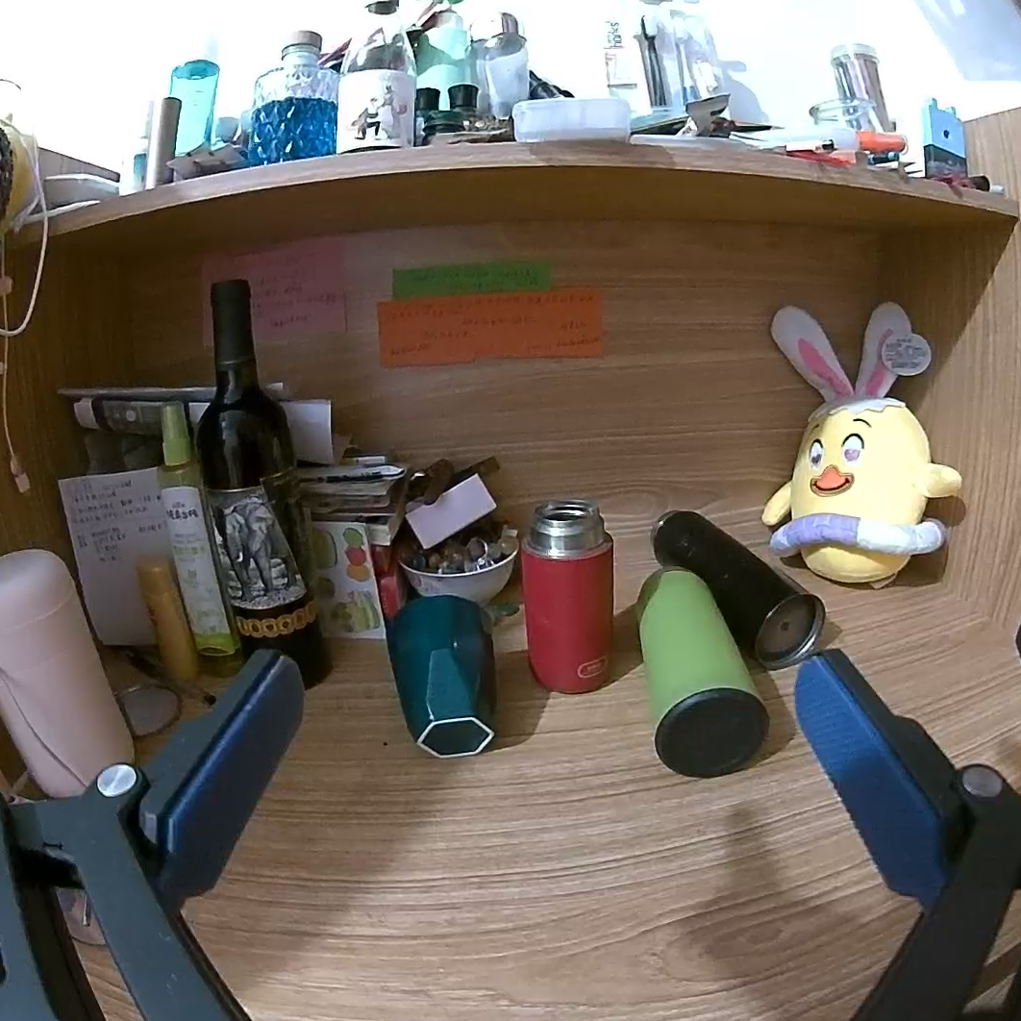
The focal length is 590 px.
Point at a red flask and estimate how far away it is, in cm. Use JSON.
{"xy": [567, 553], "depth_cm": 37.3}
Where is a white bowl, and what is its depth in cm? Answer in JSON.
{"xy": [417, 579], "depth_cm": 49.3}
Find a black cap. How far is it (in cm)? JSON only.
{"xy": [231, 297], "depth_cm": 33.3}
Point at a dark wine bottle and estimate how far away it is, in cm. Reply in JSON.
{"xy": [262, 535], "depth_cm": 36.0}
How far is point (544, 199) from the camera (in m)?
0.399
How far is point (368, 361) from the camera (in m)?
0.529
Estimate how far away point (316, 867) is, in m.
0.244
